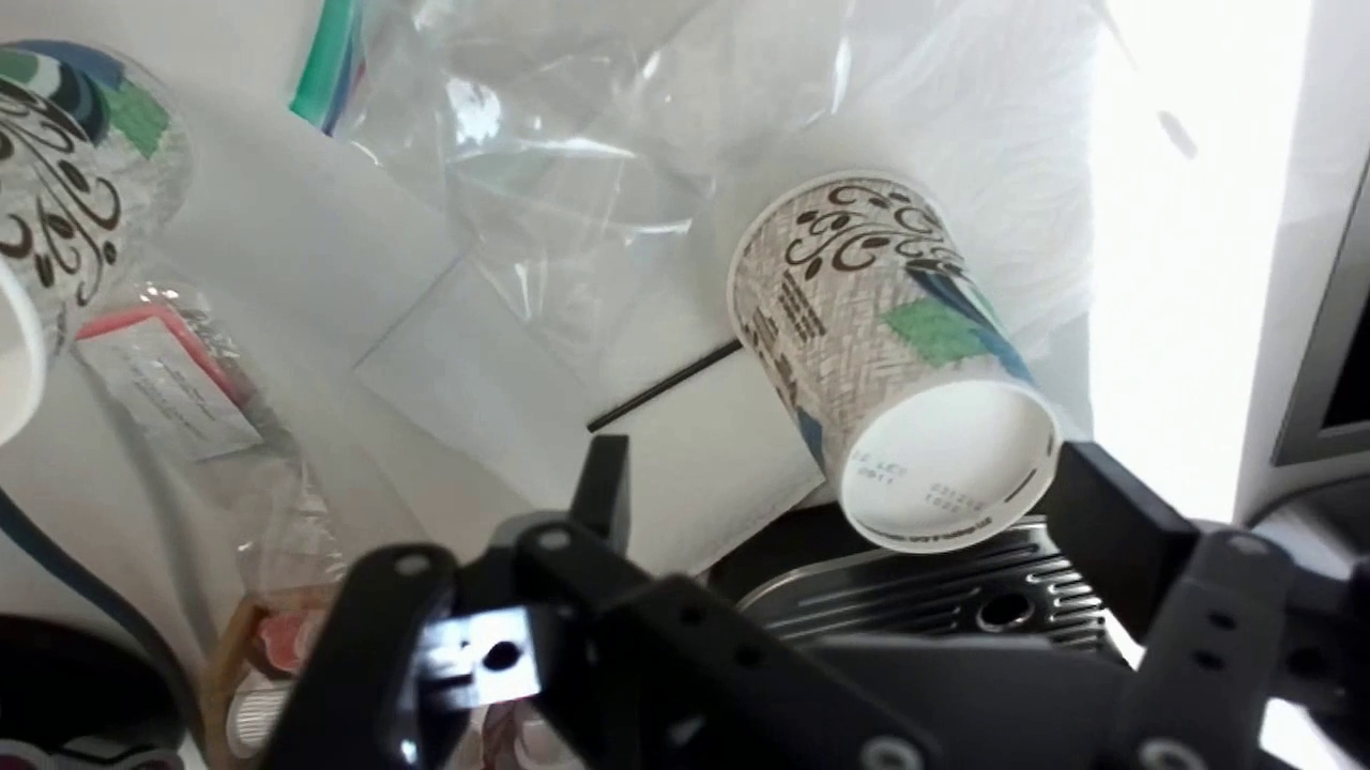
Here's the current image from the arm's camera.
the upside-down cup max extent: 13.7cm.
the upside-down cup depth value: 22.7cm.
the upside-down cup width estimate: 6.6cm.
